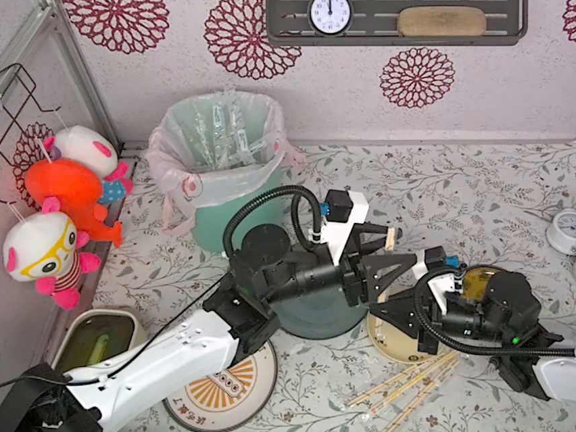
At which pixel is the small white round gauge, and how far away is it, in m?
(568, 229), 1.031 m
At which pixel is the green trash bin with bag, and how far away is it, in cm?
(209, 145), 94.4 cm
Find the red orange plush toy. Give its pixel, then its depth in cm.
(89, 213), 98.2 cm
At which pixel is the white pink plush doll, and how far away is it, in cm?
(115, 176), 103.0 cm
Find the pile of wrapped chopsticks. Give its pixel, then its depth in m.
(383, 404), 0.845 m
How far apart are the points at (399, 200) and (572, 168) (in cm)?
43.1
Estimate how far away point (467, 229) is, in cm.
108.4
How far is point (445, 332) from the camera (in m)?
0.713
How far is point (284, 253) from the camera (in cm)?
57.1
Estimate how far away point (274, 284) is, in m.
0.602
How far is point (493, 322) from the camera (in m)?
0.678
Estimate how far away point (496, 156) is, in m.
1.222
